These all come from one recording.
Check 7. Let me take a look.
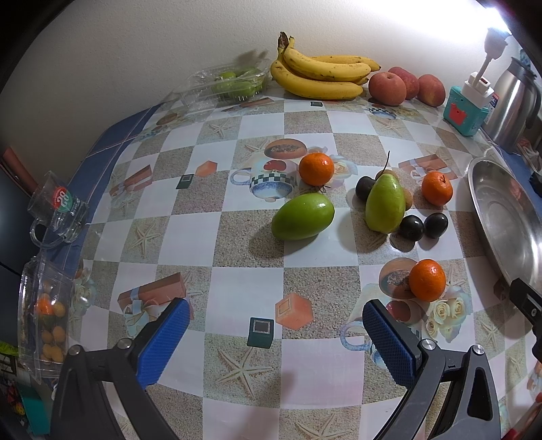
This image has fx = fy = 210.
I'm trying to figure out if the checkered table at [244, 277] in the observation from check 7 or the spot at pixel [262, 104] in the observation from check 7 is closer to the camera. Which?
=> the checkered table at [244, 277] in the observation from check 7
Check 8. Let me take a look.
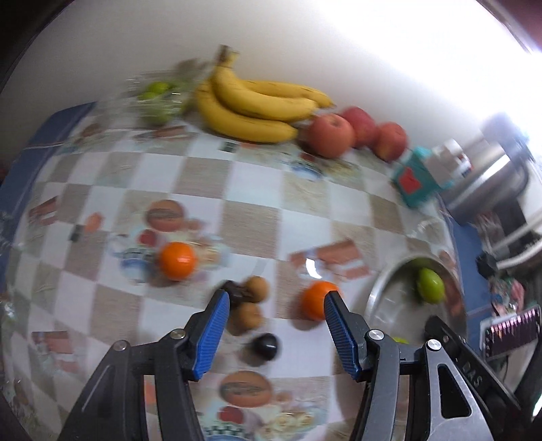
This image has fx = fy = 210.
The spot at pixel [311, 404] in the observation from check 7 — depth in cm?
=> about 12.4 cm
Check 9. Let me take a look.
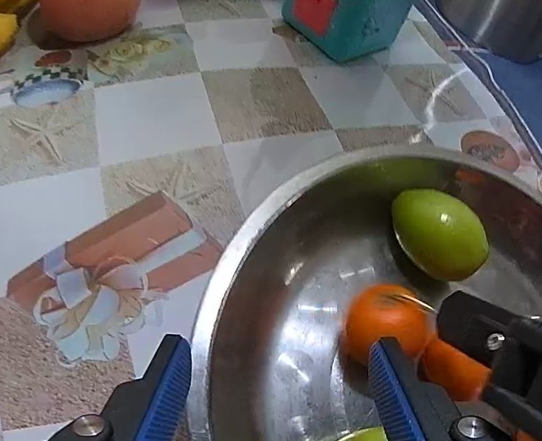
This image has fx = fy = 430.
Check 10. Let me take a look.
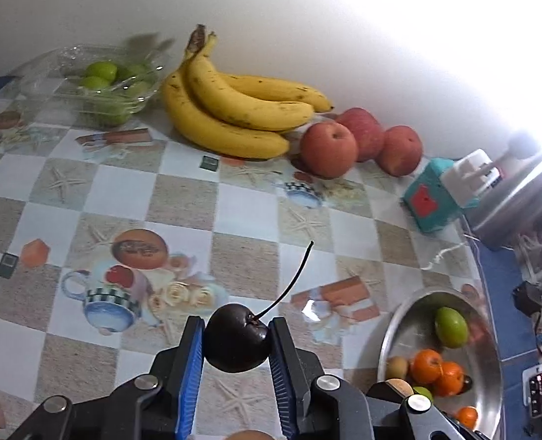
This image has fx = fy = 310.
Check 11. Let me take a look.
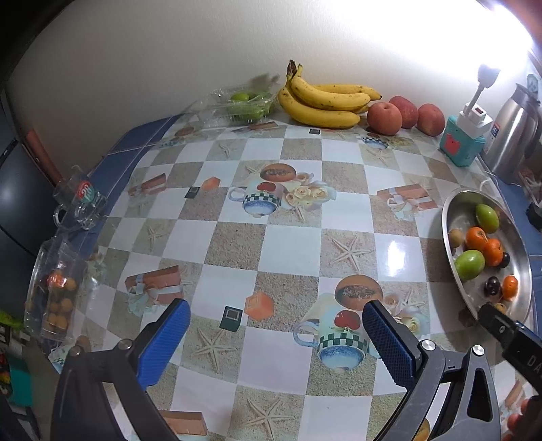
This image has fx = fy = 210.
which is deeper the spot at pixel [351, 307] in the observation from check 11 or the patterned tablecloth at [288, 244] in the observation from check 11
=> the patterned tablecloth at [288, 244] in the observation from check 11
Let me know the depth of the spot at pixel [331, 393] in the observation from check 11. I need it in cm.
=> about 15.1 cm
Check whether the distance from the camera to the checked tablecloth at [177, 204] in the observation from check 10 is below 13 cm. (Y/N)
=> N
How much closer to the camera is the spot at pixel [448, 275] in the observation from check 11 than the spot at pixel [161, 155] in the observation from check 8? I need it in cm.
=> 5.0 cm
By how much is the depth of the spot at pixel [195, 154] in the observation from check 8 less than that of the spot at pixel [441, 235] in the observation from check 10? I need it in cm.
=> 17.2 cm
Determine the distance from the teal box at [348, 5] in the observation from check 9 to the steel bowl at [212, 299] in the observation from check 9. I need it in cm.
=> about 20.2 cm
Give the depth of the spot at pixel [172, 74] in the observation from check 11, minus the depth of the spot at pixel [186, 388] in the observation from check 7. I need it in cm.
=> 25.7 cm
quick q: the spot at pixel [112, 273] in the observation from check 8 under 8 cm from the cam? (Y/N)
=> N
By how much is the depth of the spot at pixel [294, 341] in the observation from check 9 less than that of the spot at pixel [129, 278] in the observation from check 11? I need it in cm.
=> 5.3 cm
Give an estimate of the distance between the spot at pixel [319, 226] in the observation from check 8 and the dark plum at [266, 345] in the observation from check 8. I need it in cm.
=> about 14.9 cm
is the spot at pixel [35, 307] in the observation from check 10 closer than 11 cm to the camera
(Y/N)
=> N
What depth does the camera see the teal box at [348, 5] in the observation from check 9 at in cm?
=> about 24.3 cm
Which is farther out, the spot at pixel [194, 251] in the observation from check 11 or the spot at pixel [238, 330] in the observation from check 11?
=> the spot at pixel [194, 251] in the observation from check 11
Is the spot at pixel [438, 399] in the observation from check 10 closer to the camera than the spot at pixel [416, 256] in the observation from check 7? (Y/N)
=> N
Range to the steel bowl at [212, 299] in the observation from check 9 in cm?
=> about 15.3 cm
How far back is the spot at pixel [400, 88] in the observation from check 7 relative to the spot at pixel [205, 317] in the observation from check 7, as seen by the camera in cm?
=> about 7.9 cm
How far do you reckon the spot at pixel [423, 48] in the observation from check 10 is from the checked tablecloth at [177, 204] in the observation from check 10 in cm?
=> about 44.5 cm
